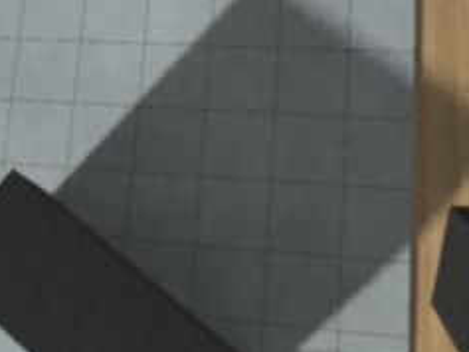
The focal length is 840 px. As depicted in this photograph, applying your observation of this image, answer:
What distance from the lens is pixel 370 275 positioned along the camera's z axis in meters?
0.263

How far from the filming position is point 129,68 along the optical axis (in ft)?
0.905

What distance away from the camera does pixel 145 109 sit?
10.76 inches

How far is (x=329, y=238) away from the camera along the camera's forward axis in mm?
265

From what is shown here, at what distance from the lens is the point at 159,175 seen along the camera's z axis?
0.269m

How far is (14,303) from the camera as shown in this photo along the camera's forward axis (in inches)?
8.53

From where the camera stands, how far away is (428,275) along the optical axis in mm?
264
